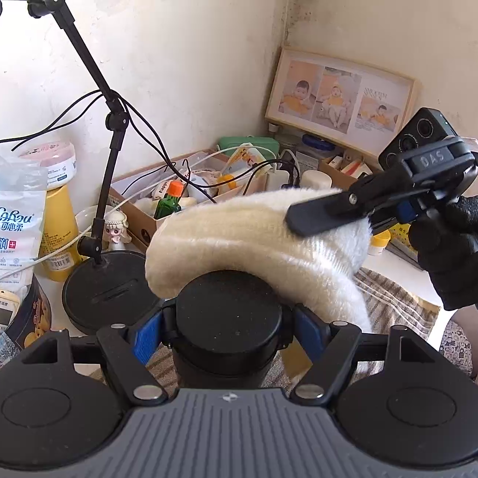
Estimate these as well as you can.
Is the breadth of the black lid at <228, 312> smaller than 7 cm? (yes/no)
yes
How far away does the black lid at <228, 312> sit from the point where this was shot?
approximately 12.2 cm
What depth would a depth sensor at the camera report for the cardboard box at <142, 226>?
approximately 41.9 cm
